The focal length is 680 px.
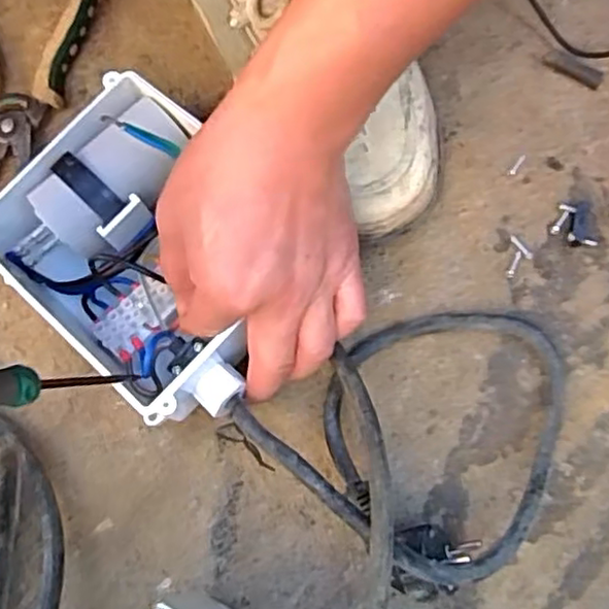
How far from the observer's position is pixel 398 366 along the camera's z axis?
0.385 metres

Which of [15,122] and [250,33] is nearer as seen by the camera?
[250,33]

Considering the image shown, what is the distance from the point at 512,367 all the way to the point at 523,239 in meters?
0.077

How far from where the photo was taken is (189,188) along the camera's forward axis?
0.302m

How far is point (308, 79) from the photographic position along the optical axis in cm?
27.5

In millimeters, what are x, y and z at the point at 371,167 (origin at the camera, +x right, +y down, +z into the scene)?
(36, -73, 373)

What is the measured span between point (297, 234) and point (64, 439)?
202mm

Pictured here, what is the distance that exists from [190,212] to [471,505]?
0.208 metres

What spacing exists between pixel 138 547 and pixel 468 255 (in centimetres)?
25.2

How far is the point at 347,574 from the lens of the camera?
13.76 inches

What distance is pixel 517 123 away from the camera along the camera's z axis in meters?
0.427

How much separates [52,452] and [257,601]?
0.149 meters

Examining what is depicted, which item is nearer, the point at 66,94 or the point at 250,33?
the point at 250,33

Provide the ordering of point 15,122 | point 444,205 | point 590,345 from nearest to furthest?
1. point 590,345
2. point 444,205
3. point 15,122

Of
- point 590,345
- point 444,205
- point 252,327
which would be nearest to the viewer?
point 252,327

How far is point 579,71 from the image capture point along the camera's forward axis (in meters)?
0.434

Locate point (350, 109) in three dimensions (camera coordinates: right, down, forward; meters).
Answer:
(0.019, -0.080, 0.289)

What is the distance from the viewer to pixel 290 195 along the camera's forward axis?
0.971ft

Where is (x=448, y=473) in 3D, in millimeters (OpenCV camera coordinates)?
(79, 92, 361)

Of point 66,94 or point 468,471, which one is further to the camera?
point 66,94

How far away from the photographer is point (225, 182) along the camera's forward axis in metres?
0.289

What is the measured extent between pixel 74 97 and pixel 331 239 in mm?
246

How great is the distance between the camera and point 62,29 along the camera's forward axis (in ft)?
1.529
